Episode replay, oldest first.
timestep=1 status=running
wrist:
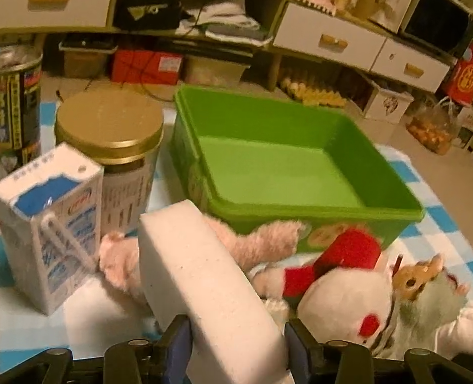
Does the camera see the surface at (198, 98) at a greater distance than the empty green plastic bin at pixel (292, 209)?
yes
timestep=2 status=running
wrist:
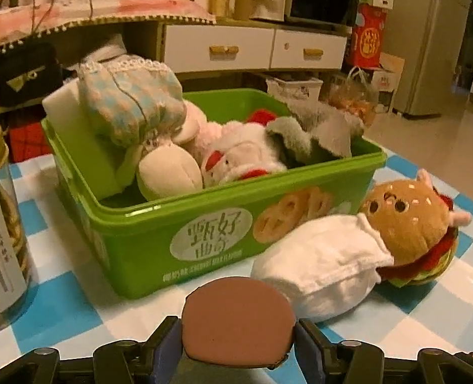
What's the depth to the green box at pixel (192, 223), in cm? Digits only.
21.9
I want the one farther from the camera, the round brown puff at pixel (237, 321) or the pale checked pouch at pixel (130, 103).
pale checked pouch
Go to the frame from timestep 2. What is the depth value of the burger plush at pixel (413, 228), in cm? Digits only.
21.8
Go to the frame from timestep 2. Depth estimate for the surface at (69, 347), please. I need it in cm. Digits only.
18.5
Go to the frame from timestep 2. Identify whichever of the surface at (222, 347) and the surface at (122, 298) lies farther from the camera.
surface at (122, 298)
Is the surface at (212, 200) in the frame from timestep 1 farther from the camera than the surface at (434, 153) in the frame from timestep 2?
no
